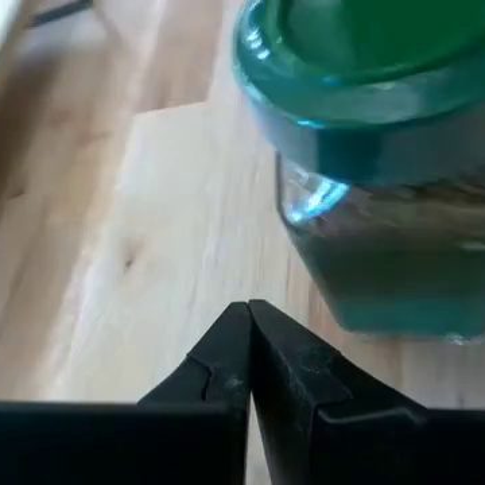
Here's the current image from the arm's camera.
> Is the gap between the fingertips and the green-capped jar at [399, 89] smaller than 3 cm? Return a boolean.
False
